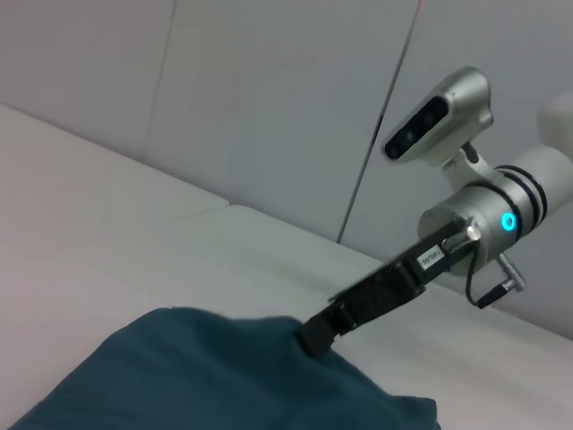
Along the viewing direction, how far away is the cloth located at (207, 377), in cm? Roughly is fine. Approximately 38 centimeters.
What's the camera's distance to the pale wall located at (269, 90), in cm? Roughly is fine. Its depth is about 87 centimeters.
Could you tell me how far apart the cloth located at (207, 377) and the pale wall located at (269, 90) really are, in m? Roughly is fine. Just about 0.58 meters.
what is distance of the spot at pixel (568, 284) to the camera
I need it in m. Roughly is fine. About 0.76 meters from the camera.
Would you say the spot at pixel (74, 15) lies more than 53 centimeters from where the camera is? yes
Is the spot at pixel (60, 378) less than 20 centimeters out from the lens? no
